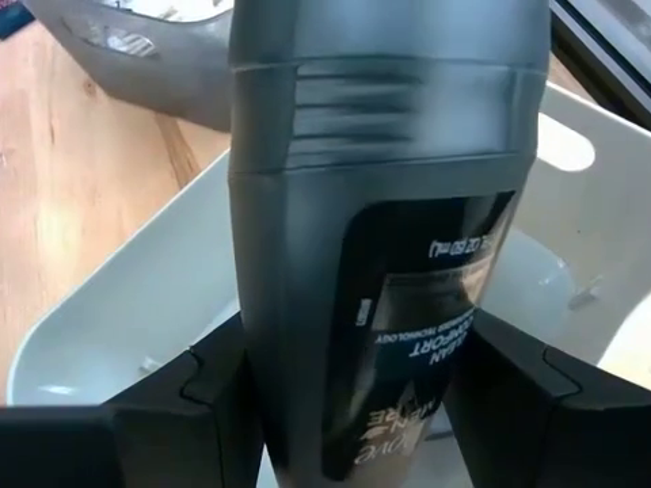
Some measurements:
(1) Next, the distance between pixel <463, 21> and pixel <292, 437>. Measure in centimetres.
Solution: 6.6 centimetres
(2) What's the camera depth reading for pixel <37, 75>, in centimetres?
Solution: 29.3 centimetres
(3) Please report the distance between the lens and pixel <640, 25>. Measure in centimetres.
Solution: 26.3 centimetres
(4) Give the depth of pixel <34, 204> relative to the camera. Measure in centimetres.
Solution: 24.9 centimetres
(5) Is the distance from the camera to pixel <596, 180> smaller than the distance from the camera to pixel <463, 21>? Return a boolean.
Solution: false
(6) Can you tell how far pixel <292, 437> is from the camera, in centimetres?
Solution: 7.4 centimetres
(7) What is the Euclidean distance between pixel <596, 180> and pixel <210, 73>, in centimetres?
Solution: 17.7 centimetres
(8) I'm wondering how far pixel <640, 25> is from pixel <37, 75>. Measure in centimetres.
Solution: 38.5 centimetres
